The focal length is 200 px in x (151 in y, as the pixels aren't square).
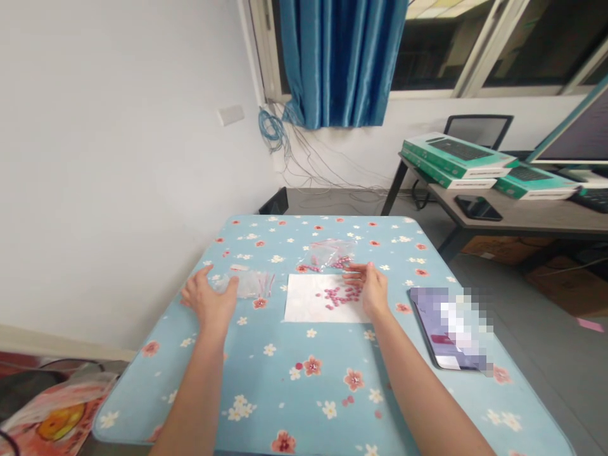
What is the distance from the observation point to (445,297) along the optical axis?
0.371 m

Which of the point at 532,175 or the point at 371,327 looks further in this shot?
the point at 532,175

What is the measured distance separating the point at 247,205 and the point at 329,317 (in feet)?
3.859

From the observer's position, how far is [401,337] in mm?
298

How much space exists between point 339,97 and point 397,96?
0.495 m

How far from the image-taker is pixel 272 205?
4.682 feet

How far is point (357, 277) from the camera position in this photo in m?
0.423

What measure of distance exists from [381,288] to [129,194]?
81.4 centimetres

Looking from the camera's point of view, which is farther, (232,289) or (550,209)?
(550,209)

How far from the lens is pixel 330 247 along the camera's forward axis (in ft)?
1.702

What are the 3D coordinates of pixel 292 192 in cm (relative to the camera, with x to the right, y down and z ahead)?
(-11.9, -51.2, 218.8)

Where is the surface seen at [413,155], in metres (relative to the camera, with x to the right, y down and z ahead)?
(0.503, -0.446, 0.930)

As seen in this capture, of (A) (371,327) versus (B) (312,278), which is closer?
(A) (371,327)

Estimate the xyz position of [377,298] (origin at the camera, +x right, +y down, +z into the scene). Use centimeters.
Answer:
(12.9, 16.4, 34.8)

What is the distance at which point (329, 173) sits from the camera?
2.143 m

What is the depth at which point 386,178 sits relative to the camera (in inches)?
82.11

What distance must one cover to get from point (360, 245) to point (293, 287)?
231mm

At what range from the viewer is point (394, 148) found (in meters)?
1.857

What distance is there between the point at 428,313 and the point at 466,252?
4.450 feet

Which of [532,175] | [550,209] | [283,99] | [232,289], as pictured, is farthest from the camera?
[283,99]

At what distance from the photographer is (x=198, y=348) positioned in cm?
28.1

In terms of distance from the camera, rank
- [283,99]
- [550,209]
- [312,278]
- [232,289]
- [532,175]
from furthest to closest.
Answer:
[283,99] > [532,175] > [550,209] > [312,278] > [232,289]

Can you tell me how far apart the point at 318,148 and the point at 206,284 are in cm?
197.6
